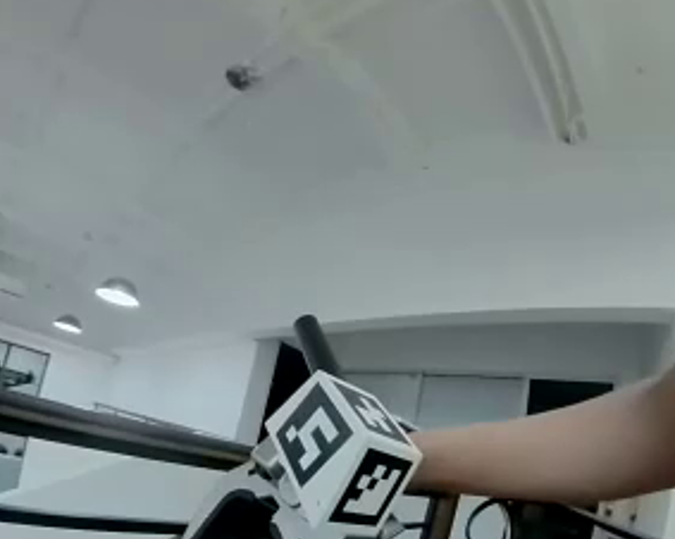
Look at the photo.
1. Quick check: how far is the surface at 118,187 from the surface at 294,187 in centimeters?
roughly 204 cm
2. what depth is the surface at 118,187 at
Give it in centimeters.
roughly 390 cm
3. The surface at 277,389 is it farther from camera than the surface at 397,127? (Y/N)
Y
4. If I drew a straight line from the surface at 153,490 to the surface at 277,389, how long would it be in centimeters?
roughly 264 cm
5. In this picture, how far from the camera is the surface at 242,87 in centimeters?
roughly 210 cm
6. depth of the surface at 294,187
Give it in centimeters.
roughly 399 cm
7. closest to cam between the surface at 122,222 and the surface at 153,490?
the surface at 153,490
